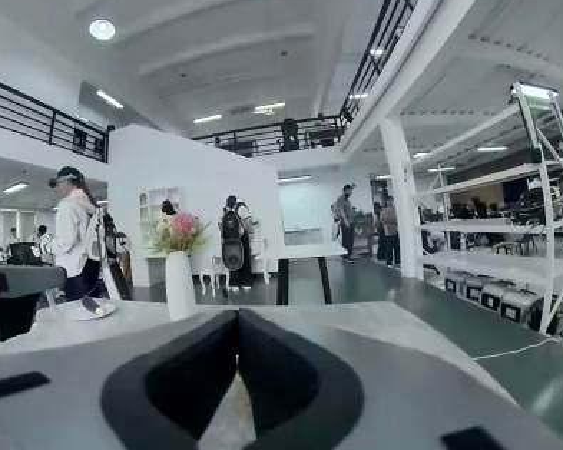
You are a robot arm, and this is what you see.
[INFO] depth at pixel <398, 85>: 7 feet.
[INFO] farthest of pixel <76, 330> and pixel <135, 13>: Pixel <135, 13>.
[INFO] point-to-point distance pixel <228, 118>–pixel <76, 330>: 29 feet.
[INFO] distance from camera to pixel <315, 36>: 15 feet.
